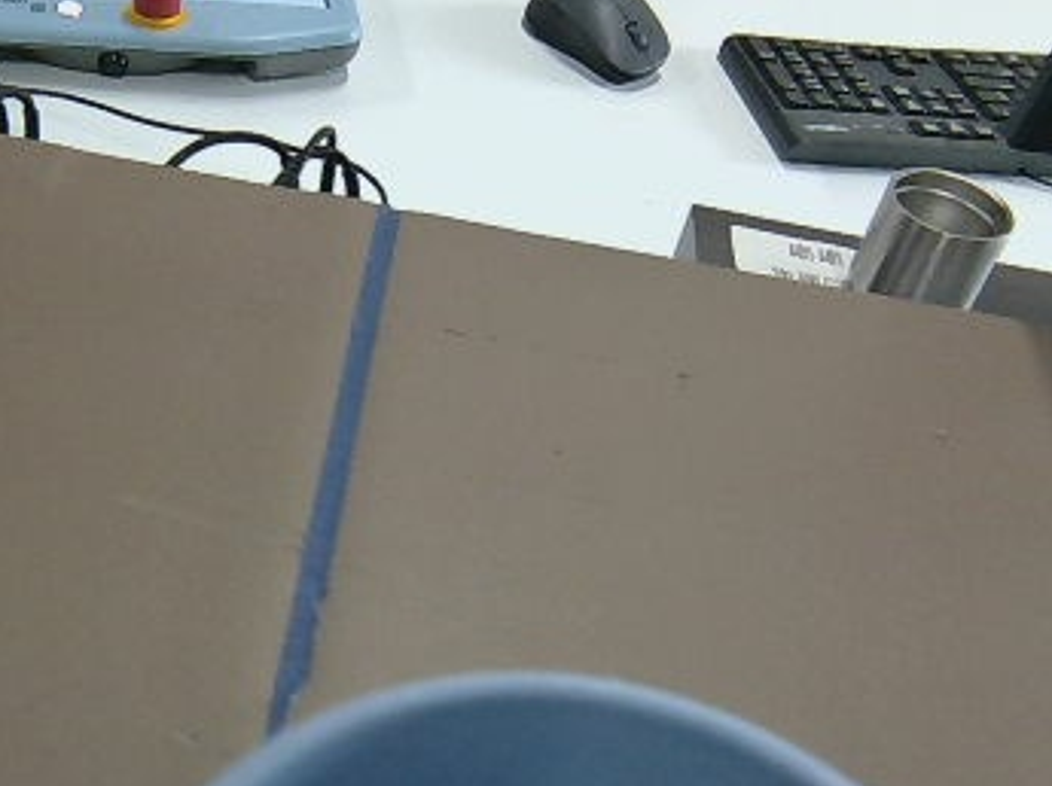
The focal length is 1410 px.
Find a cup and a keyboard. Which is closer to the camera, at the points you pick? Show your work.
Cup: pixel (934, 236), depth ≈ 60.6 cm
Keyboard: pixel (852, 105), depth ≈ 89.3 cm
Compare the depths: 60.6 < 89.3
Closer: cup
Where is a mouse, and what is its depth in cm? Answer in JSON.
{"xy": [580, 13], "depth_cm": 91.4}
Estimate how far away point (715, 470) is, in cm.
49.8
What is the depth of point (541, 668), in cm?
42.5
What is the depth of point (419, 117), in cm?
84.0
